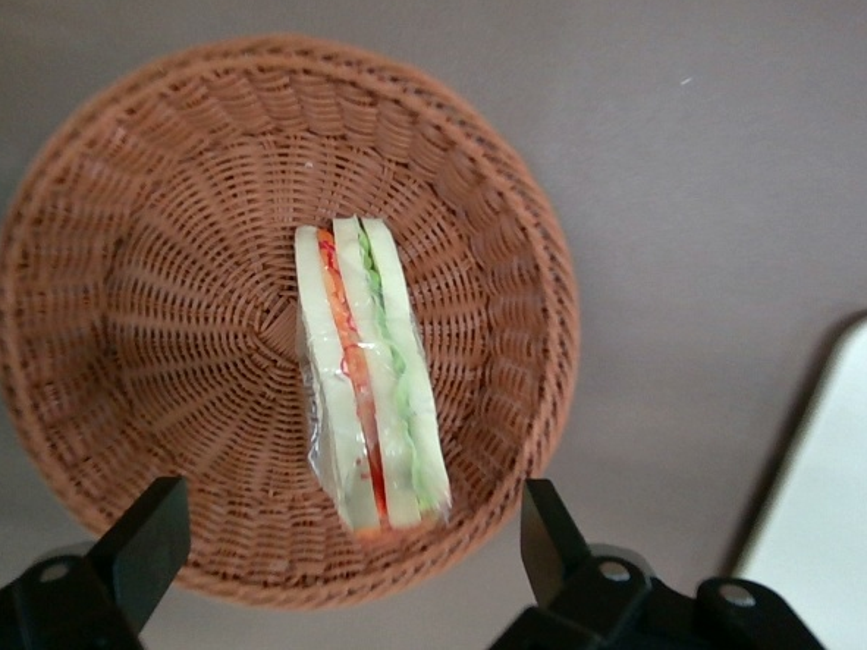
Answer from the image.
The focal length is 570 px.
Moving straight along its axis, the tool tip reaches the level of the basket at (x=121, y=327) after 16.4 cm.
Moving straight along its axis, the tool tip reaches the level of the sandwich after 8.1 cm.
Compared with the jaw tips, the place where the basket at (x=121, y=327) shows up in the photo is higher.
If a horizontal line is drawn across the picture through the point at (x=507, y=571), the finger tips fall above it.
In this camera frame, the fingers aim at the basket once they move up.
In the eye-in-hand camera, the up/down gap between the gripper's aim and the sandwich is 0.9 cm up.
